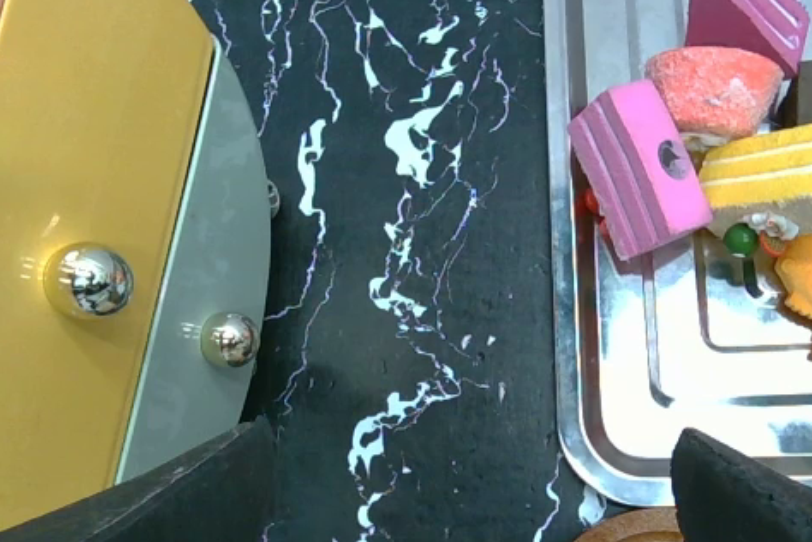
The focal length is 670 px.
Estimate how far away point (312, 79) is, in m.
0.352
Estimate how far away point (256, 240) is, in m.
0.290
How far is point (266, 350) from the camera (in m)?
0.329
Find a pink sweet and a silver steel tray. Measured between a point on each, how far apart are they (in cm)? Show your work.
Pink sweet: pixel (632, 155), depth: about 26.7 cm
Silver steel tray: pixel (667, 349), depth: about 29.7 cm
Offset across the image: about 8.0 cm
Depth offset = 29.7 - 26.7 = 3.0 cm
Total distance = sqrt(offset across the image^2 + depth offset^2) = sqrt(8.0^2 + 3.0^2) = 8.5 cm
